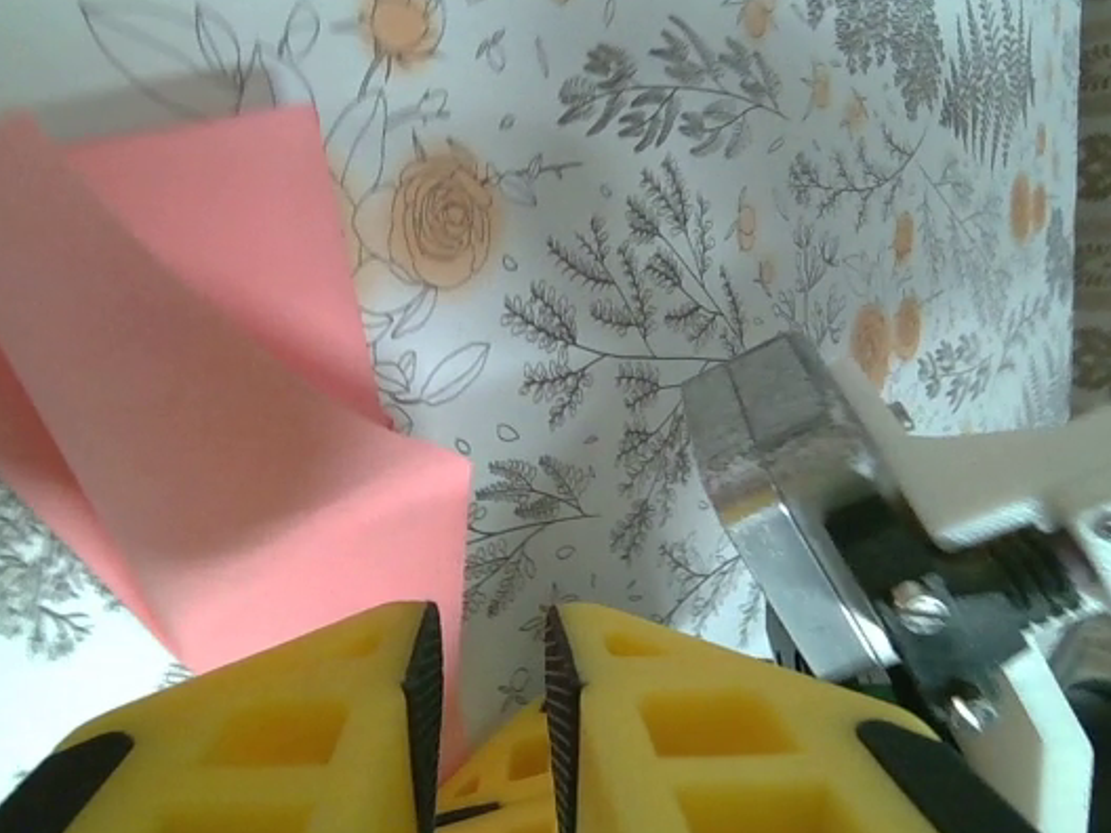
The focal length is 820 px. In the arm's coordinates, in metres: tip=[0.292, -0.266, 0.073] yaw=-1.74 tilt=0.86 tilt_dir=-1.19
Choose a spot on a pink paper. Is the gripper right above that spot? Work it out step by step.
Pink paper: at (268, 516)
Where the gripper would land: (265, 548)
Offset right in the picture ~ 0.001 m
Offset up in the picture ~ 0.005 m
Picture right, in the arm's axes = (cos(yaw), sin(yaw)) = (cos(-1.74), sin(-1.74)) = (-0.168, -0.986)
Picture up, in the arm's axes = (-sin(yaw), cos(yaw)) = (0.986, -0.168)
Move = offset right * picture right + offset up * picture up = 0.001 * (-0.168, -0.986) + 0.005 * (0.986, -0.168) = (0.005, -0.002) m
New position = tip + move = (0.292, -0.266) + (0.005, -0.002) = (0.297, -0.268) m
Distance to move = sqrt(0.005**2 + (-0.002)**2) = 0.005 m
Lined up (within 0.02 m)? 0.005 < 0.02, so yes
